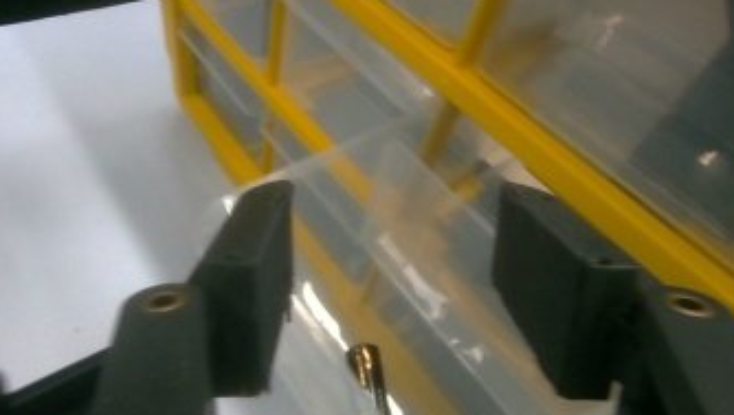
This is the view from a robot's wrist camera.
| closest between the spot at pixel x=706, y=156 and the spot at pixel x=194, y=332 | the spot at pixel x=194, y=332 |
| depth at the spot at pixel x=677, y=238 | 144 mm |
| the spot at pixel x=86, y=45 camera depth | 455 mm |
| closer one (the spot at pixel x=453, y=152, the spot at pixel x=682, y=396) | the spot at pixel x=682, y=396 |
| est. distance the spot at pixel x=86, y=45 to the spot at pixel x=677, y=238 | 512 mm |
